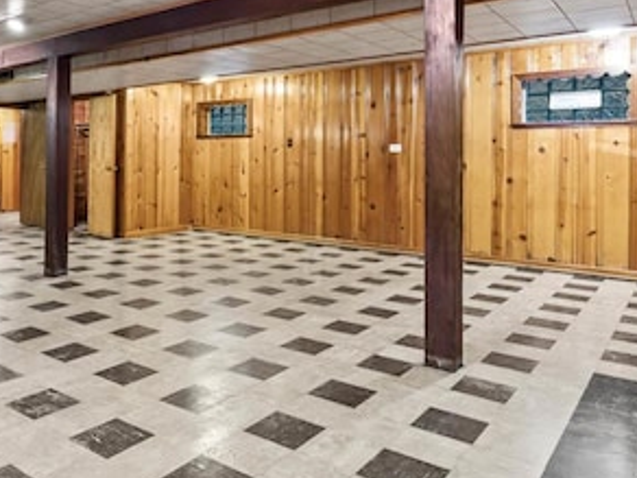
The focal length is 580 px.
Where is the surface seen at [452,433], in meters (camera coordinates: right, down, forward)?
(0.57, 0.86, 2.94)

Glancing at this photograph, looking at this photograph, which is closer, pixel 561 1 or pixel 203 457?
pixel 203 457

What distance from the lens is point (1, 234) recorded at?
869 cm

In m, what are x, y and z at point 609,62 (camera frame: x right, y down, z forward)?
(3.07, -1.97, 6.79)

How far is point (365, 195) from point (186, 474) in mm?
6538

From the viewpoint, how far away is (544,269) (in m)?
7.33

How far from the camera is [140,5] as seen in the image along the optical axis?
474cm

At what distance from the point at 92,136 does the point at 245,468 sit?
7.58m

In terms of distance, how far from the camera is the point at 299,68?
8.42 m

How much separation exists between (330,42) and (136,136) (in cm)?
384

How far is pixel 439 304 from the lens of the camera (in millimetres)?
3814

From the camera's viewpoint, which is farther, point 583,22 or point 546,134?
point 546,134

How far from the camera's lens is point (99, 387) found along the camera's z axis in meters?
3.07

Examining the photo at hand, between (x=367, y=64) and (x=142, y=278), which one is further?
(x=367, y=64)

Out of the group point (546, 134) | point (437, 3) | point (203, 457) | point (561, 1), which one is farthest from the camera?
point (546, 134)

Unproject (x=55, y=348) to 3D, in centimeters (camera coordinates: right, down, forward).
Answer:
(-172, 71, 363)

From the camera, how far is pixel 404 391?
3.38 metres

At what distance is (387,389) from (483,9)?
11.4 ft

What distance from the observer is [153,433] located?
8.68 ft

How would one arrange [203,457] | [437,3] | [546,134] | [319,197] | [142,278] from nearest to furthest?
1. [203,457]
2. [437,3]
3. [142,278]
4. [546,134]
5. [319,197]

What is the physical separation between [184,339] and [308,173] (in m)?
5.35

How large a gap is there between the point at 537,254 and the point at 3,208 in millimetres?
11126

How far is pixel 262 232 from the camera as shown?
9.52 metres
